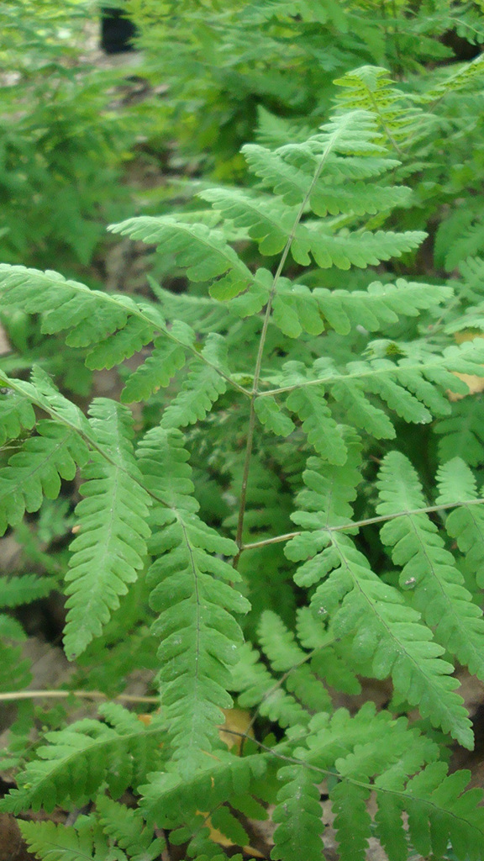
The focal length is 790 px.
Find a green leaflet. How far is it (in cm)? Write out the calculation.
Pixel: (371, 608)
Endpoints: (304, 473), (467, 745)
Size in pixels = sqrt((467 - 304)**2 + (745 - 473)**2) = 317 px
Physical size ~ 8.1 cm
Depth = focal length * physical size / size in pixels = 790 * 8.1 / 317 = 20.2 cm
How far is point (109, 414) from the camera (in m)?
0.222
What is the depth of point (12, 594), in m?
0.303
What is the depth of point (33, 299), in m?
0.202
